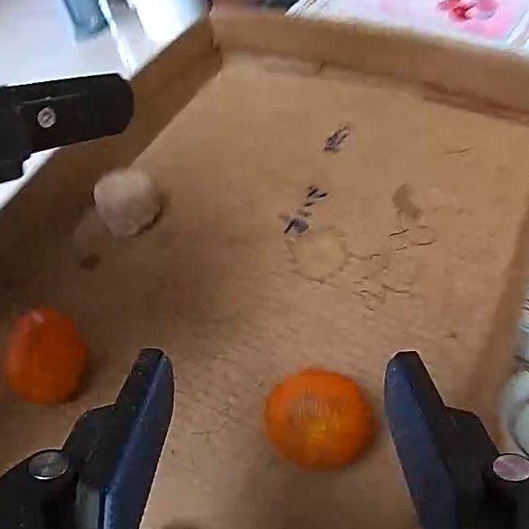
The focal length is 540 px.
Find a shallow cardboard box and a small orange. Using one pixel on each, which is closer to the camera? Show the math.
Shallow cardboard box: pixel (353, 182), depth ≈ 23.6 cm
Small orange: pixel (319, 422), depth ≈ 14.8 cm
Compare the depths: 14.8 < 23.6
Closer: small orange
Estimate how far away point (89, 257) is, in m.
0.24
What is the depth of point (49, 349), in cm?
17.9
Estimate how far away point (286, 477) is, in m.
0.16
